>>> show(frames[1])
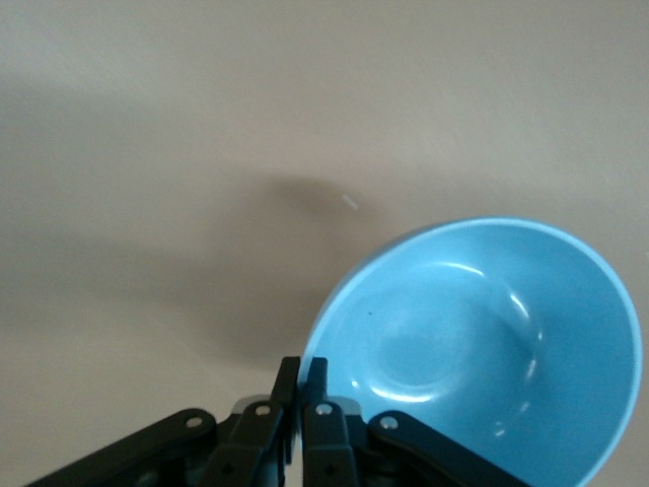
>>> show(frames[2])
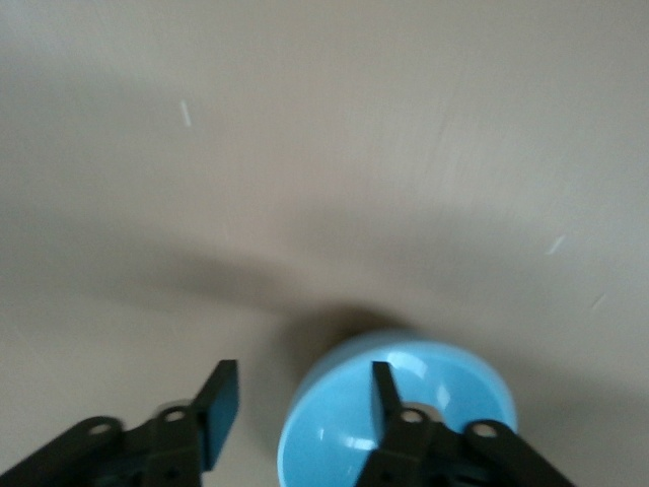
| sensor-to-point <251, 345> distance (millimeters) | 238 |
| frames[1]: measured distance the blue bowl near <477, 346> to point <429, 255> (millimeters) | 54 |
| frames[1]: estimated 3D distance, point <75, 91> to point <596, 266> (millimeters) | 267 |
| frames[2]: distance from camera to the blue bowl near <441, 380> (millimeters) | 231 |
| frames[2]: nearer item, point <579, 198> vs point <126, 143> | point <126, 143> |
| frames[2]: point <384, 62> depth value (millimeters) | 200 |
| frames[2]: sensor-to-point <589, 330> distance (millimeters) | 263 |
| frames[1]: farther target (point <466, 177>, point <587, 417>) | point <466, 177> |
